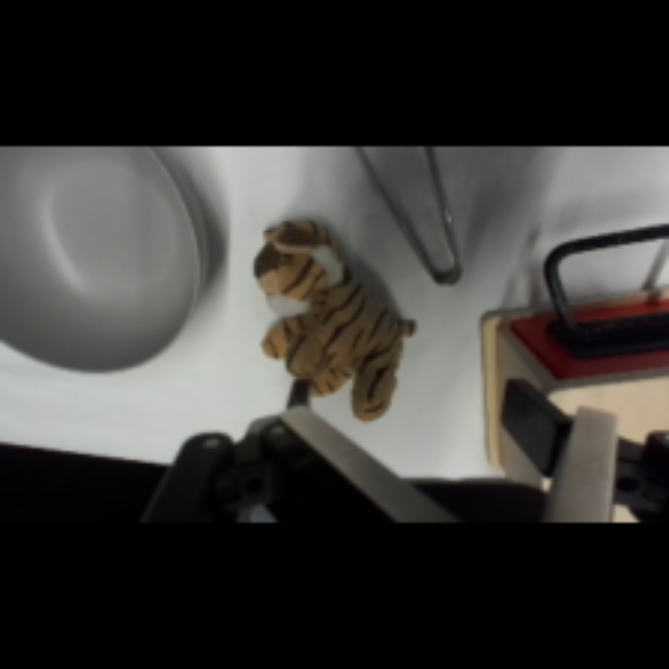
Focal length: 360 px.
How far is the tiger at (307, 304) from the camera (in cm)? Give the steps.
Real size: about 12.7 cm
Opposite edges: (260, 253), (393, 395)
Size in pixels = sqrt((393 - 260)^2 + (395 - 253)^2) = 195 px
Depth = focal length * real size / size in pixels = 360 * 12.7 / 195 = 23.4 cm
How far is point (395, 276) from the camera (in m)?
0.278
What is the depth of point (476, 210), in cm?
25.6
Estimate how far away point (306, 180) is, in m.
0.253
